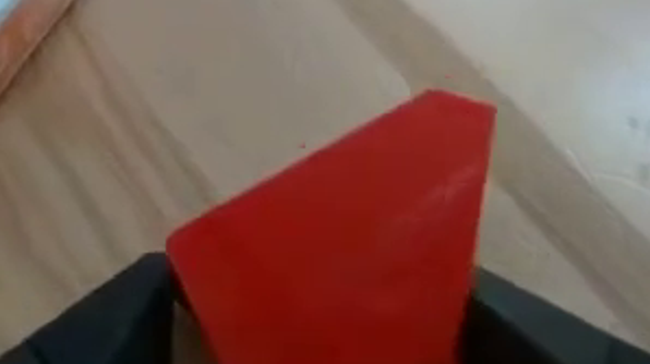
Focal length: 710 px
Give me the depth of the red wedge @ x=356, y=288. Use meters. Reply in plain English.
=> Seen from the camera, the red wedge @ x=356, y=288 lies at a depth of 0.089 meters.
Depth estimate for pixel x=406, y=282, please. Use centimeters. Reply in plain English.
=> Pixel x=406, y=282 appears at a camera distance of 9.0 centimeters.
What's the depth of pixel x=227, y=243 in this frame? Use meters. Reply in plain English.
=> In this image, the depth of pixel x=227, y=243 is roughly 0.090 meters.
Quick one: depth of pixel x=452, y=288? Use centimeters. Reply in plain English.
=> From the viewpoint of this photo, pixel x=452, y=288 is 9.1 centimeters away.
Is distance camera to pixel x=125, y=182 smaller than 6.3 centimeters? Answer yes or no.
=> No.
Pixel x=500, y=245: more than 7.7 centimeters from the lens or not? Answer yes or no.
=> Yes.
